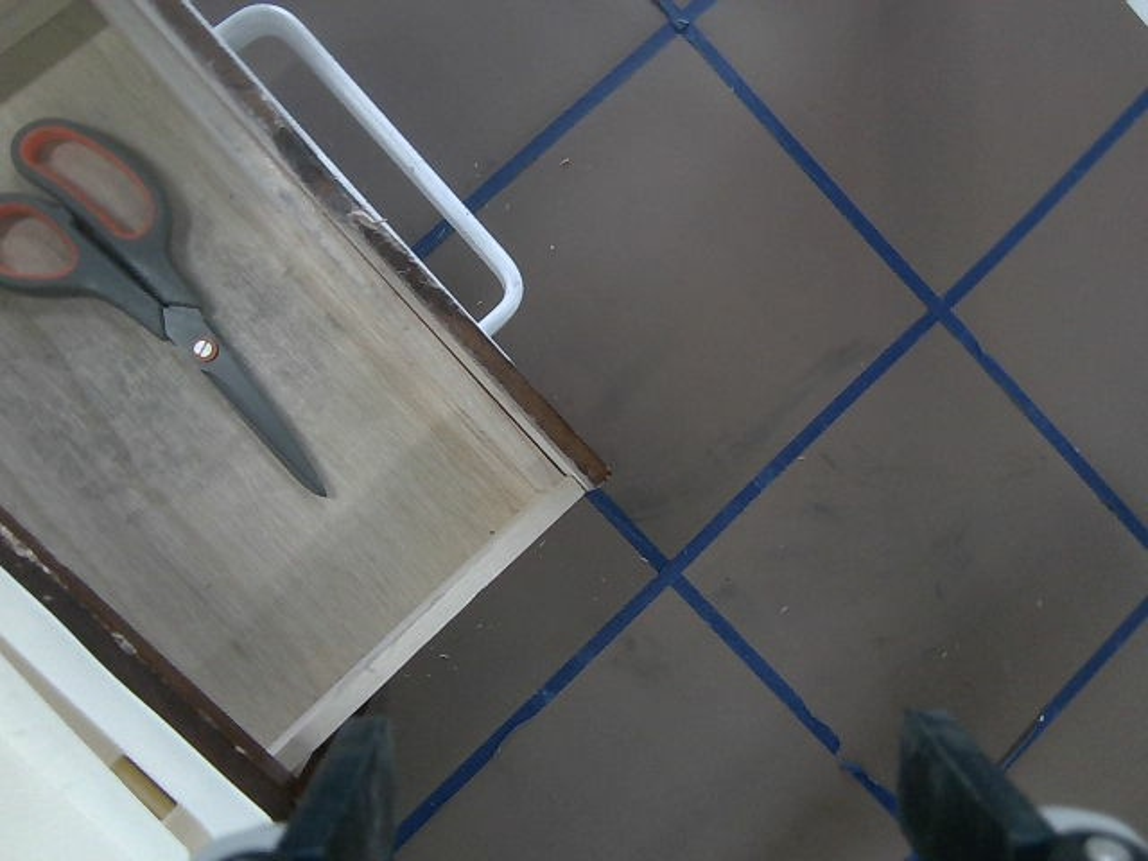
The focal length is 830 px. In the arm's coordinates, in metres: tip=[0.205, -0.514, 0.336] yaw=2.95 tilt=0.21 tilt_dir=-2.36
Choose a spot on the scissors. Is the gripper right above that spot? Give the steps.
Scissors: pixel (97, 246)
Spot straight below the gripper: (538, 568)
Error right in the picture ≈ -0.192 m
Error up in the picture ≈ 0.154 m
Picture right, in the arm's axes = (cos(yaw), sin(yaw)) = (cos(2.95), sin(2.95)) = (-0.982, 0.190)
Picture up, in the arm's axes = (-sin(yaw), cos(yaw)) = (-0.190, -0.982)
Move = error right · picture right + error up · picture up = -0.192 · (-0.982, 0.190) + 0.154 · (-0.190, -0.982) = (0.159, -0.188) m
Goal = tip + move = (0.205, -0.514) + (0.159, -0.188) = (0.364, -0.702) m
Length of the move = √(0.159² + (-0.188)²) = 0.246 m
Lined up (within 0.02 m)? 0.246 ≥ 0.02, so no
